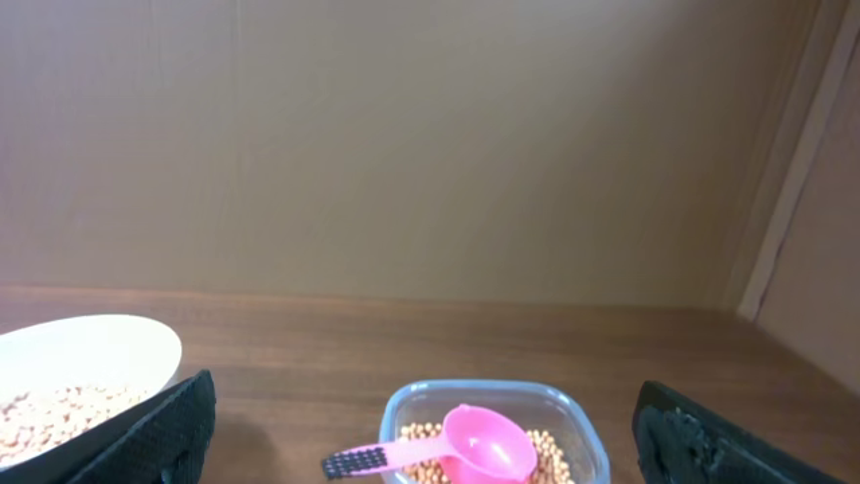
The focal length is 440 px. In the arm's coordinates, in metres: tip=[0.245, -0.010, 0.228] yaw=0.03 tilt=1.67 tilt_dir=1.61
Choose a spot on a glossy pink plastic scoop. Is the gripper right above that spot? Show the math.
Glossy pink plastic scoop: at (481, 449)
Where the gripper would land: below the image
Gap right in the image ≈ 0.055 m
Gap up in the image ≈ 0.196 m
Image right, in the arm's axes = (cos(yaw), sin(yaw)) = (cos(0.03), sin(0.03)) = (1.000, 0.030)
Image up, in the arm's axes = (-sin(yaw), cos(yaw)) = (-0.030, 1.000)
Move = gap right × image right + gap up × image up = 0.055 × (1.000, 0.030) + 0.196 × (-0.030, 1.000) = (0.049, 0.198) m
New position = tip + move = (0.245, -0.010) + (0.049, 0.198) = (0.294, 0.188) m
Length of the move = √(0.049² + 0.198²) = 0.204 m
Lined up (within 0.02 m)? 0.204 ≥ 0.02, so no
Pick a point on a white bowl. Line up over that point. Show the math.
White bowl: at (105, 350)
Where the gripper would land: below the image
Gap right in the image ≈ -0.274 m
Gap up in the image ≈ 0.245 m
Image right, in the arm's axes = (cos(yaw), sin(yaw)) = (cos(0.03), sin(0.03)) = (1.000, 0.030)
Image up, in the arm's axes = (-sin(yaw), cos(yaw)) = (-0.030, 1.000)
Move = gap right × image right + gap up × image up = -0.274 × (1.000, 0.030) + 0.245 × (-0.030, 1.000) = (-0.281, 0.237) m
New position = tip + move = (0.245, -0.010) + (-0.281, 0.237) = (-0.036, 0.227) m
Length of the move = √((-0.281)² + 0.237²) = 0.368 m
Lined up before moving (within 0.02 m)? 0.368 ≥ 0.02, so no
